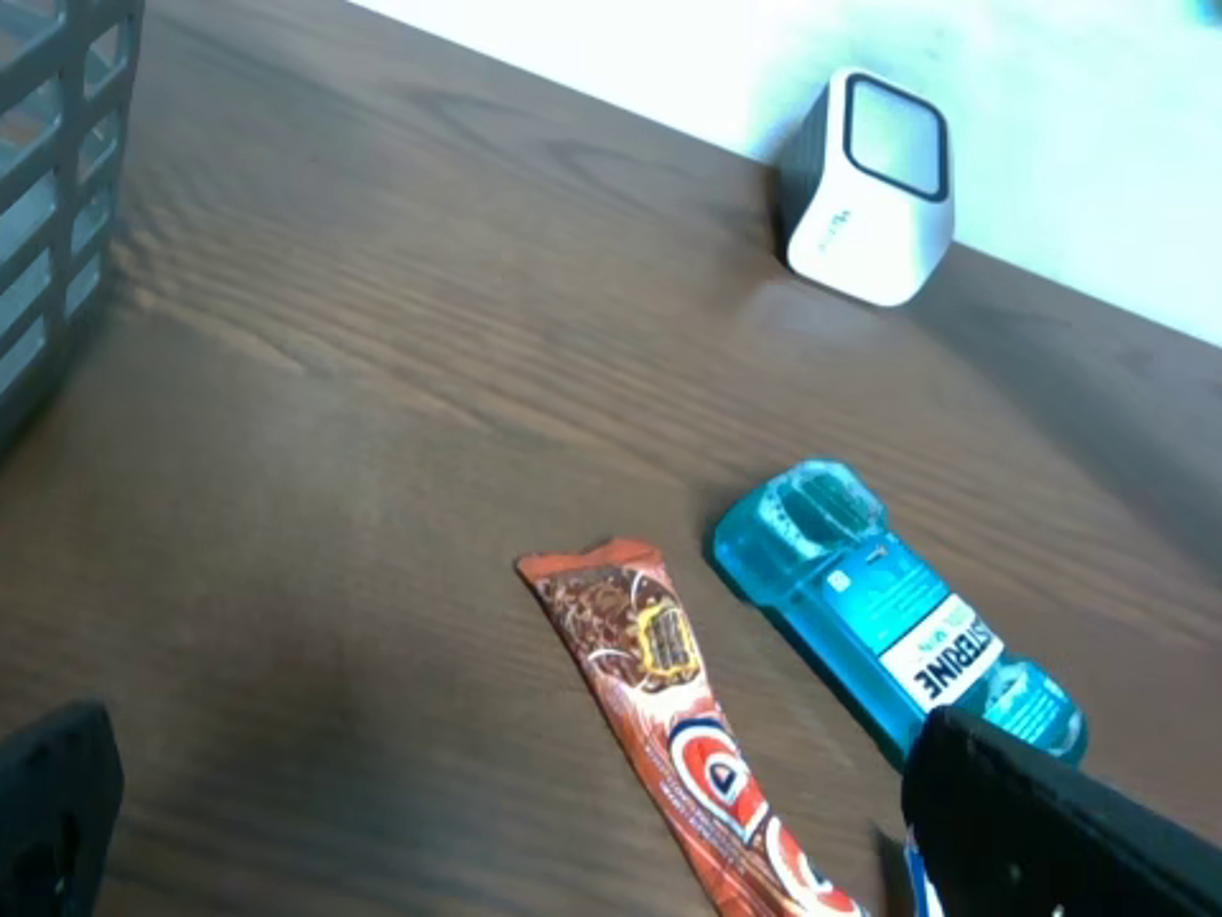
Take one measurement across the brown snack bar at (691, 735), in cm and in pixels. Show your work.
Actual size ≈ 3.2 cm
Opposite edges: (634, 769), (724, 716)
Size in the image = √((724 − 634)² + (769 − 716)²) = 104 px
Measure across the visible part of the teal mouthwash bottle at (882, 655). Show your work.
Actual size ≈ 5.4 cm
Opposite edges: (845, 692), (951, 590)
Size in the image = √((951 − 845)² + (692 − 590)²) = 147 px
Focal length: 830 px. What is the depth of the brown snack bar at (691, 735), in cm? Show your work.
Depth = focal length × actual size / size in the image = 830 × 3.2 / 104 = 25.5 cm
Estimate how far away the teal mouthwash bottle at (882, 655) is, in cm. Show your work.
Depth = focal length × actual size / size in the image = 830 × 5.4 / 147 = 30.5 cm
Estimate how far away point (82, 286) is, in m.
0.23
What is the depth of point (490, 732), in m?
0.24
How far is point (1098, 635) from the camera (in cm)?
37.3
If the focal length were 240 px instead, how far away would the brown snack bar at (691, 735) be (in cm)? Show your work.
Depth = focal length × actual size / size in the image = 240 × 3.2 / 104 = 7.4 cm
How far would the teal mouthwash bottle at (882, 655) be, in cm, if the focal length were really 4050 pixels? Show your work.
Depth = focal length × actual size / size in the image = 4050 × 5.4 / 147 = 148.8 cm
